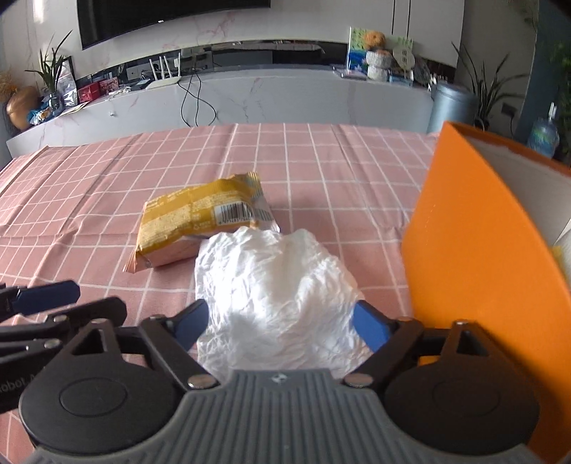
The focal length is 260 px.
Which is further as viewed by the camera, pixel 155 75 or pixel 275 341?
pixel 155 75

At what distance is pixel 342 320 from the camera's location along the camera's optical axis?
0.147 metres

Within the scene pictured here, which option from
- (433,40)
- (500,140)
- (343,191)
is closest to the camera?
(500,140)

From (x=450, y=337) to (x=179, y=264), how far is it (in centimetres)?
19.2

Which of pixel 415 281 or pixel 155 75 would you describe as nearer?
pixel 415 281

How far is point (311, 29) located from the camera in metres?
1.130

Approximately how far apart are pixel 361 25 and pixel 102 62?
163.5cm

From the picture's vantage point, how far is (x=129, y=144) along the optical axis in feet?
1.257

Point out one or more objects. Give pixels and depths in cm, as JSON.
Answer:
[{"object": "orange box", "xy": [474, 250], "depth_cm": 10.1}, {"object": "yellow snack packet", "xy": [200, 221], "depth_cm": 18.6}]

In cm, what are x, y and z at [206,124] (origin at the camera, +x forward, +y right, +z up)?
(131.7, -41.2, 63.4)

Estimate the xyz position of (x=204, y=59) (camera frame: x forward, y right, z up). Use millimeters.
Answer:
(1244, -449, 1057)

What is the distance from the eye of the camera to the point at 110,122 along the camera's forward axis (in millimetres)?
1245

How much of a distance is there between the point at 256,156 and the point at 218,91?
1126 millimetres

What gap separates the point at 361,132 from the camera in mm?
384

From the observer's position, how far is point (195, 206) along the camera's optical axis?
19.1 cm

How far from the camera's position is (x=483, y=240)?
0.094m

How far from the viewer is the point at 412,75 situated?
116.5 cm

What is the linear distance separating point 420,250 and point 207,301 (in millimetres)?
149
